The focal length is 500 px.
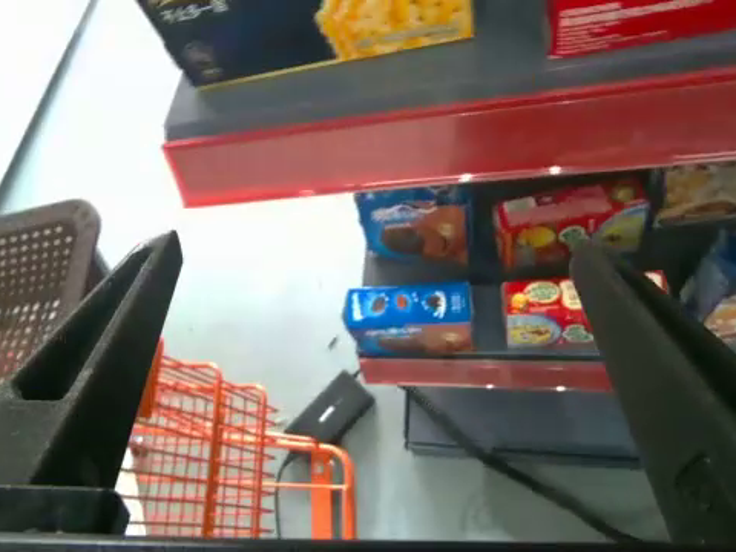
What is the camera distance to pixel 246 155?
259 millimetres

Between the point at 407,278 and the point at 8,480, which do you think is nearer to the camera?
the point at 8,480

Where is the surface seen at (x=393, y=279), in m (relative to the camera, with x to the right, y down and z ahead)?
(0.030, 0.004, 0.617)

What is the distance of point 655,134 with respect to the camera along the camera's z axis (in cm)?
22.3

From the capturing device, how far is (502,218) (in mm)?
540

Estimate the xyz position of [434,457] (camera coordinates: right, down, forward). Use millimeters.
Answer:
(120, 331, 920)

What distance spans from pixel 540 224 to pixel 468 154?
315 mm

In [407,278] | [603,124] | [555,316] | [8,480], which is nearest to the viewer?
[8,480]

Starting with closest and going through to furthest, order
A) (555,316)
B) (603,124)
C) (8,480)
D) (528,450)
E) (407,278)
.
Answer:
(8,480) → (603,124) → (555,316) → (407,278) → (528,450)

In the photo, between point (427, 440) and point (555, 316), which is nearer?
point (555, 316)

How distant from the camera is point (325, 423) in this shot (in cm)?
102.3

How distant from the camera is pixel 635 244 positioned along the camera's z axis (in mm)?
552

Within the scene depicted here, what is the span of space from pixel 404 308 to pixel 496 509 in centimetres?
55.7

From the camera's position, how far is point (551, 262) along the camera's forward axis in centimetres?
57.9

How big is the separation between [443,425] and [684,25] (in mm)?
749

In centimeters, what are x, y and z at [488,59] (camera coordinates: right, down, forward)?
(5.4, -9.8, 23.2)

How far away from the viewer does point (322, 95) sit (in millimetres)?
246

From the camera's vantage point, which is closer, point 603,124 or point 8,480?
point 8,480

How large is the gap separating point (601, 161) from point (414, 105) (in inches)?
3.47

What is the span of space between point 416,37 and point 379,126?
4.5 centimetres

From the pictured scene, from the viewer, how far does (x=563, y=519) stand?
0.86 metres

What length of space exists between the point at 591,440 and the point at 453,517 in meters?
0.27

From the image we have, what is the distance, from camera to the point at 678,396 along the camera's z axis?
90 mm
